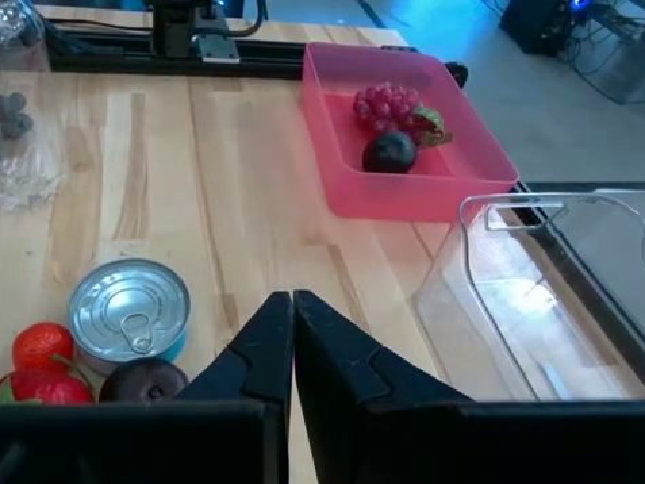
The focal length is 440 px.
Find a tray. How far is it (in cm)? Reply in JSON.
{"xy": [410, 183], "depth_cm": 41.5}
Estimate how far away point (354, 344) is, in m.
0.076
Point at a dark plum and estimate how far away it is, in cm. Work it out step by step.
Location: (390, 150)
Edges: (365, 152), (415, 152)
Apparent span = 415 - 365 = 50 px
Physical span ≈ 5.1 cm
Distance = focal length · physical span / apparent span = 440 · 5.1 / 50 = 44.9 cm
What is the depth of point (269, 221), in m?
0.434
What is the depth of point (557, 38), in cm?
296.5
